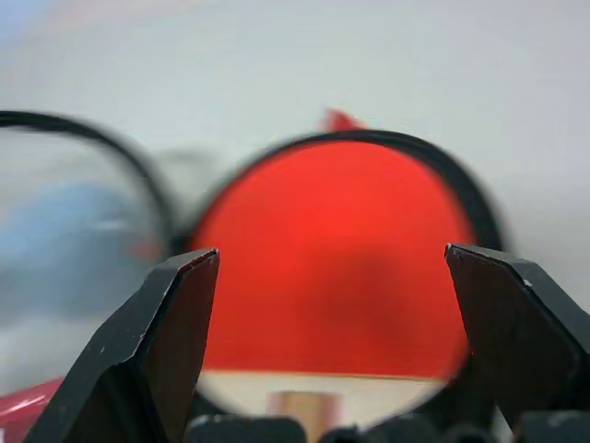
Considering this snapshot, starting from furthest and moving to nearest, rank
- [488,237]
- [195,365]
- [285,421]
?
[488,237] → [195,365] → [285,421]

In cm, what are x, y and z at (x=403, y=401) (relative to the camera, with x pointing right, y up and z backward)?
(3.8, -6.0, -12.1)

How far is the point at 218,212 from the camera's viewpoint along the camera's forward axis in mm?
204

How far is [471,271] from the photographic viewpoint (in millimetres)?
89

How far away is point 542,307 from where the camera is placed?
6.4cm

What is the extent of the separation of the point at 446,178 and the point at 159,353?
154mm

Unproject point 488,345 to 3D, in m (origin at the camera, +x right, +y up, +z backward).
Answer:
(0.045, -0.028, -0.081)

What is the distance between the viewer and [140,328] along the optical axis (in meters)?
0.061

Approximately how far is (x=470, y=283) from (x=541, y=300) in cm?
2.5

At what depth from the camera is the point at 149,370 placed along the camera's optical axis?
59 millimetres

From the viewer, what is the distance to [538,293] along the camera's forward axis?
2.62 inches

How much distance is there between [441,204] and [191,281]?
0.121 m

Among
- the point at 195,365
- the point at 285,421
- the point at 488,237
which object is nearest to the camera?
the point at 285,421

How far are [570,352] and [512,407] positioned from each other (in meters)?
0.021

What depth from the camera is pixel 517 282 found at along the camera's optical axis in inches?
2.79

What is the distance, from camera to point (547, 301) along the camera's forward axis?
0.065 metres

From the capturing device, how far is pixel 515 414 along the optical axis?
0.072 metres

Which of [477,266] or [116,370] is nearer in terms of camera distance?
[116,370]

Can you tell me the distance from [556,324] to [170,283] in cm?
6.9

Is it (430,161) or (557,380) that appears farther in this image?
(430,161)

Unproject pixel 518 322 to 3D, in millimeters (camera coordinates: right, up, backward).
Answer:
(45, -20, -70)

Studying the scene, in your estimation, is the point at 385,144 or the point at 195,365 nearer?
the point at 195,365
